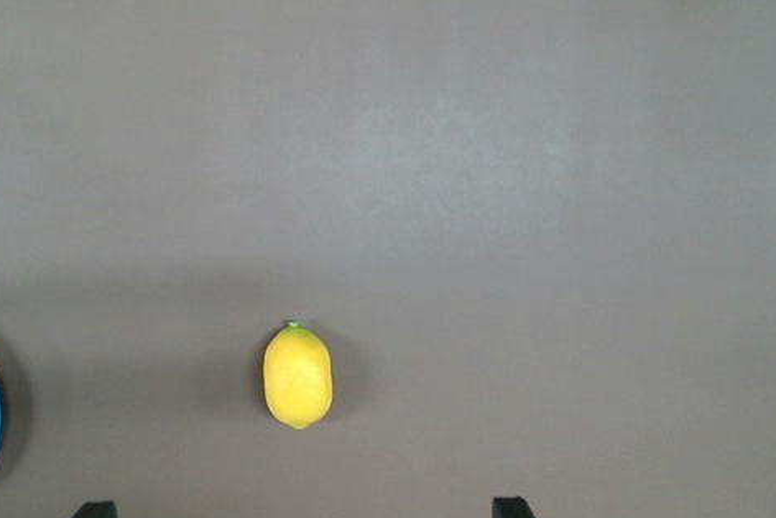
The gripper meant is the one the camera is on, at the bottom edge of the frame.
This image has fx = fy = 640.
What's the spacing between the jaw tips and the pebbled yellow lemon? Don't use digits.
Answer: Thirty-seven centimetres.
